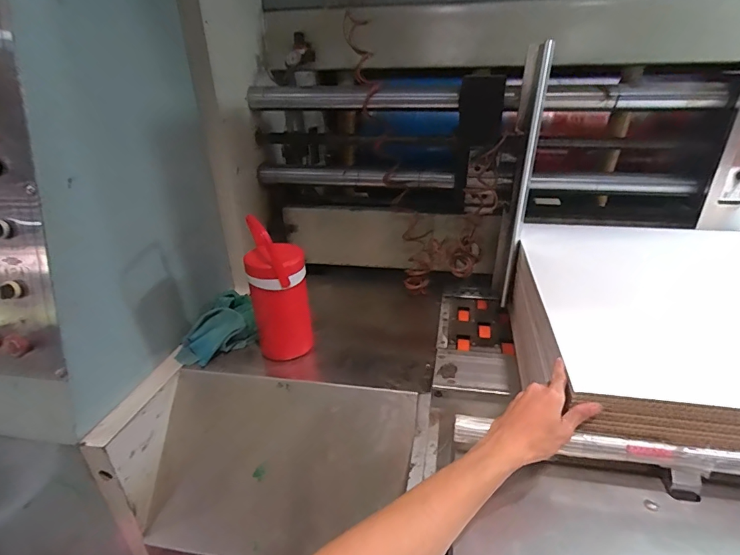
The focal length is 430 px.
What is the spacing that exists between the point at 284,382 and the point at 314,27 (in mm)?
902

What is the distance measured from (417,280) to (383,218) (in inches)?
8.22

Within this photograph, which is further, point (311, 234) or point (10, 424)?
point (311, 234)

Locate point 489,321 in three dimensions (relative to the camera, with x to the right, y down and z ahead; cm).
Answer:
(29.4, 10.9, 103.6)

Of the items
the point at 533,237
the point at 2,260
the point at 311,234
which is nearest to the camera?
the point at 2,260

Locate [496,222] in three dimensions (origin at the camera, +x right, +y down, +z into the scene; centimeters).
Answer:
(33.5, -14.4, 112.1)

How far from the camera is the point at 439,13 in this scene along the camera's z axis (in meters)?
1.21

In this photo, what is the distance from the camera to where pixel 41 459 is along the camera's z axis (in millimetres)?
1581

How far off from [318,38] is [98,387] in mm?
986

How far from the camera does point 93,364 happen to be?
0.84 metres

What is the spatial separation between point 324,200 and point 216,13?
1.940ft

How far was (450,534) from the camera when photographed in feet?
1.18

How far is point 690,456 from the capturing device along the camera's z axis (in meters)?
0.46

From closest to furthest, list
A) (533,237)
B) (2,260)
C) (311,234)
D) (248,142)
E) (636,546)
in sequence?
1. (636,546)
2. (2,260)
3. (533,237)
4. (248,142)
5. (311,234)

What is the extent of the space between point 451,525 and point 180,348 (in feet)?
2.47

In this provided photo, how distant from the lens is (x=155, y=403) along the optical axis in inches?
32.30

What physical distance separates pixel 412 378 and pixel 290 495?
32.0 cm

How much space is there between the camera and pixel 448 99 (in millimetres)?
1066

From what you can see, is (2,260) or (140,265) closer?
(2,260)

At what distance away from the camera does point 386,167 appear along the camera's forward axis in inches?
43.46

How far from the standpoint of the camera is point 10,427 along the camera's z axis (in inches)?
28.07

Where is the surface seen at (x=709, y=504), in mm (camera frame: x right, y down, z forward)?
(387, 259, 462)
